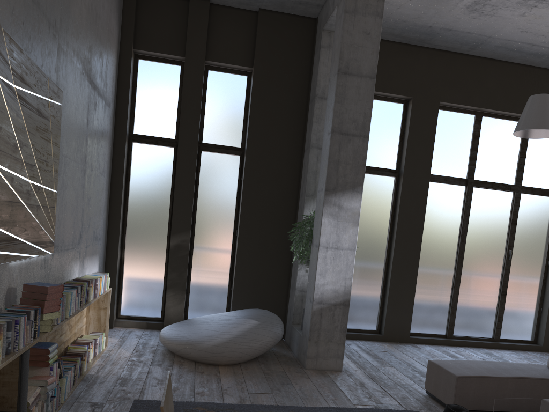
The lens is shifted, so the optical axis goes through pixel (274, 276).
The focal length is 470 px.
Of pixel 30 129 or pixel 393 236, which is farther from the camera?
pixel 393 236

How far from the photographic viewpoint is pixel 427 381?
559 centimetres

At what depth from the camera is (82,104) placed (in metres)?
5.17

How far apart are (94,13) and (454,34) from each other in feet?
17.7

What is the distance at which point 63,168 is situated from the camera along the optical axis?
4.68 meters

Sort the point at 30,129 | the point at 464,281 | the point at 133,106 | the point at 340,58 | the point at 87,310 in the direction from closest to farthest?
the point at 30,129
the point at 340,58
the point at 87,310
the point at 133,106
the point at 464,281

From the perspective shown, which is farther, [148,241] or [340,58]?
[148,241]

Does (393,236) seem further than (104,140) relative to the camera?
Yes

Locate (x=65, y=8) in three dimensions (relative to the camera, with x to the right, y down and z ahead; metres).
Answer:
(-1.92, -2.46, 4.31)

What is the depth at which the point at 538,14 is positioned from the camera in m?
6.57

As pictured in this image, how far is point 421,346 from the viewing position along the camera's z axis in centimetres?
837

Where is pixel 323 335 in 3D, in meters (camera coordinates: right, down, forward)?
(0.64, 0.77, 6.15)

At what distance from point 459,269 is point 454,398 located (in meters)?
4.22

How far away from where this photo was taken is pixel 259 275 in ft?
25.1

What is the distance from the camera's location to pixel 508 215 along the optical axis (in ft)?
28.8

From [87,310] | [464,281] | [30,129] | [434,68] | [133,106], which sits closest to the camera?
[30,129]

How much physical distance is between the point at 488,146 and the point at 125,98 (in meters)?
6.33

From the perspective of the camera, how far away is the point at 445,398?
5.17m

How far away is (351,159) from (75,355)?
399 centimetres

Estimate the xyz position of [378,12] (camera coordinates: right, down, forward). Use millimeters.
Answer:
(1283, -3274, 5816)

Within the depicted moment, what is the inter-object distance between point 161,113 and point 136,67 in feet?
2.48

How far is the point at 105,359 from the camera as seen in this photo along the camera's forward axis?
572 centimetres

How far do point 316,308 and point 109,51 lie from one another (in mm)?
4386
